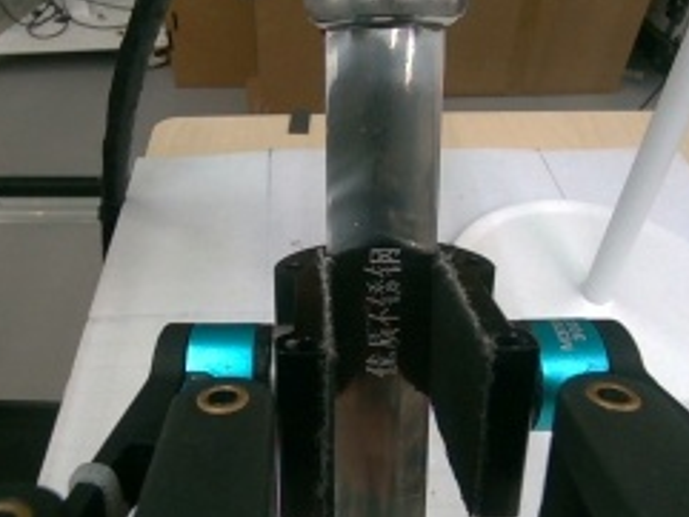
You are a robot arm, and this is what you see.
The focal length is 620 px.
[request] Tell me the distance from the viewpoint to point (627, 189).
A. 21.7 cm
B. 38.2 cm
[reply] B. 38.2 cm
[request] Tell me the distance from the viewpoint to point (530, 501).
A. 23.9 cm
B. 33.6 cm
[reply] B. 33.6 cm
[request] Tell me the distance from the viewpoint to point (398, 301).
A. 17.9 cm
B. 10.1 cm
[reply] B. 10.1 cm
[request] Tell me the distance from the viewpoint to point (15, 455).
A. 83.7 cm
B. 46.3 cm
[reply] B. 46.3 cm
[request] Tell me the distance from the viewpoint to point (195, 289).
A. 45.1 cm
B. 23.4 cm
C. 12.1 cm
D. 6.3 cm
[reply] A. 45.1 cm
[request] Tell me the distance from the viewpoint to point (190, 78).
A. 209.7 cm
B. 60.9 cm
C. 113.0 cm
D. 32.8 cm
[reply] A. 209.7 cm
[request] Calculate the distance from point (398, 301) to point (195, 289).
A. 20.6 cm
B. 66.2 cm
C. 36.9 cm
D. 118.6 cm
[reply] C. 36.9 cm
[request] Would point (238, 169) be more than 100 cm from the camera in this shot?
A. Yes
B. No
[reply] B. No
